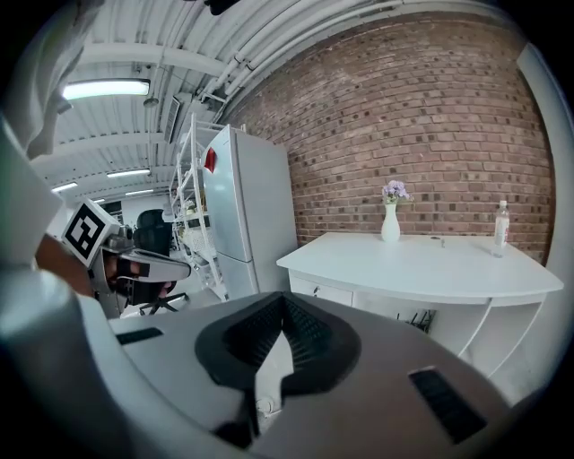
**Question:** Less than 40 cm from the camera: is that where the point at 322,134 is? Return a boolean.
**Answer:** false

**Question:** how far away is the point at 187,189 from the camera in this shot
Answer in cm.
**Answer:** 164.4 cm

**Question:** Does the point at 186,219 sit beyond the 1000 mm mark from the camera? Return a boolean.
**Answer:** true

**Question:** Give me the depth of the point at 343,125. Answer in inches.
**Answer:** 31.5 in

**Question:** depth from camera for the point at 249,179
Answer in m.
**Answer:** 0.813 m

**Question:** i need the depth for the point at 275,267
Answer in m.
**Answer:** 1.004 m

